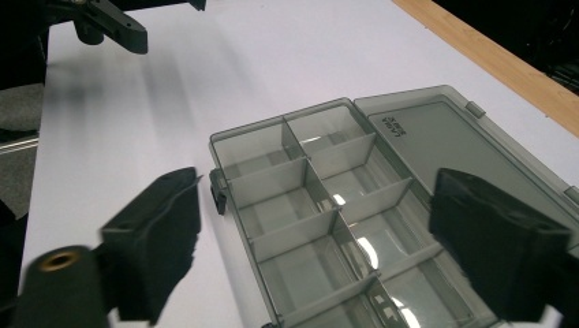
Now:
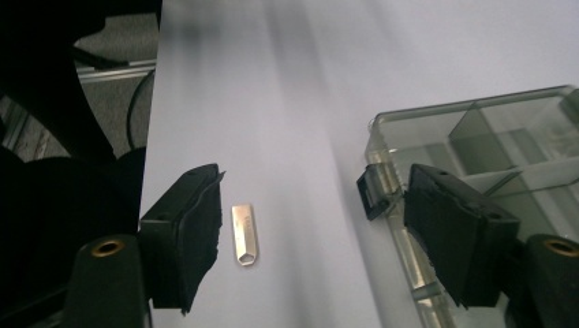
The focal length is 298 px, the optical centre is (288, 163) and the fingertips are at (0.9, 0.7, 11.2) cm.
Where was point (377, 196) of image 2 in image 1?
[217, 193]
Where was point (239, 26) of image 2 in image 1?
[120, 84]
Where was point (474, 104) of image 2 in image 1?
[284, 118]
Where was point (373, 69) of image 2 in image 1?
[229, 104]
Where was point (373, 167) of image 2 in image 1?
[213, 173]
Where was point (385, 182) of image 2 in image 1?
[219, 181]
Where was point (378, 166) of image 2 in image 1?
[215, 171]
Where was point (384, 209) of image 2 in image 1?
[225, 202]
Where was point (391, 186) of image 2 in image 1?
[222, 183]
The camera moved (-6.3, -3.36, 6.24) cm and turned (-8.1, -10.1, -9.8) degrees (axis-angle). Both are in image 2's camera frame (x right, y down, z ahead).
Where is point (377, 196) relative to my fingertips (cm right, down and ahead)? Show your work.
Match in image 1: (217, 193)
Lens distortion: small
With the camera's turn undone = (217, 193) rotated by (8.1, 10.1, 9.8) degrees = (270, 143)
Shift in x = 270 - 377 = -107 px
Pixels from centre = 270 - 288 = -18 px
Depth = (focal length * move right - pixels from centre * move ahead) / shift = (298 * (-6.3) - (-18) * 6.24) / (-107) = (-1877.4 - (-112.32)) / (-107) = -1765.08 / (-107) = 16.5 cm
Right of the camera = (x - centre x) * depth / focal length = (377 - 288) * 16.5 / 298 = 4.9 cm
Down from the camera = (y - centre y) * depth / focal length = (196 - 163) * 16.5 / 298 = 1.8 cm
Offset = (right, down, depth) - fingertips = (4.9, 1.8, 16.5) - (0.9, 0.7, 11.2) = (4.0, 1.1, 5.3) cm
Is that point where the fingertips would close? no
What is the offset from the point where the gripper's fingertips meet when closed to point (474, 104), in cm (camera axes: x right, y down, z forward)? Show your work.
Match in image 1: (284, 118)
Lens distortion: small
With the camera's turn undone = (284, 118) rotated by (8.1, 10.1, 9.8) degrees = (349, 77)
Shift in x = 349 - 474 = -125 px
Pixels from centre = 349 - 288 = 61 px
Depth = (focal length * move right - pixels from centre * move ahead) / shift = (298 * (-6.3) - 61 * 6.24) / (-125) = (-1877.4 - 380.64) / (-125) = -2258.04 / (-125) = 18.1 cm
Right of the camera = (x - centre x) * depth / focal length = (474 - 288) * 18.1 / 298 = 11.3 cm
Down from the camera = (y - centre y) * depth / focal length = (104 - 163) * 18.1 / 298 = -3.6 cm
Offset = (right, down, depth) - fingertips = (11.3, -3.6, 18.1) - (0.9, 0.7, 11.2) = (10.4, -4.3, 6.9) cm
Is that point where the fingertips would close? no
